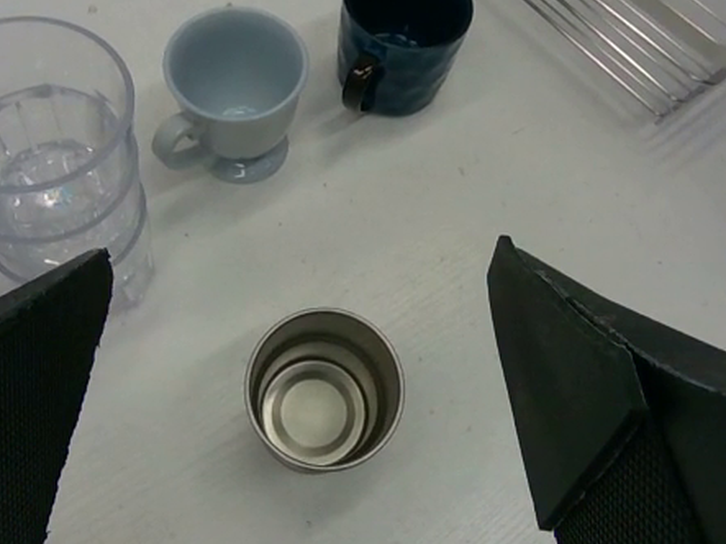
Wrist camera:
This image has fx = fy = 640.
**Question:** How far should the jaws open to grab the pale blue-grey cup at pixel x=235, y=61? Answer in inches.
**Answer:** 3.1in wide.

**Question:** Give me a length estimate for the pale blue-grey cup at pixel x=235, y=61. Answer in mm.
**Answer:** Around 110mm long.

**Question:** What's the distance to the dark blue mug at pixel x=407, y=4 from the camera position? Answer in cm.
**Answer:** Depth: 48.0cm.

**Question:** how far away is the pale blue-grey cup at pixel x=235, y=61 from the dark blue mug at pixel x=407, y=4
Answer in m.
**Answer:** That's roughly 0.146m.

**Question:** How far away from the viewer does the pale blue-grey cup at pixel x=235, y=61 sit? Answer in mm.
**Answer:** Estimated at 419mm.

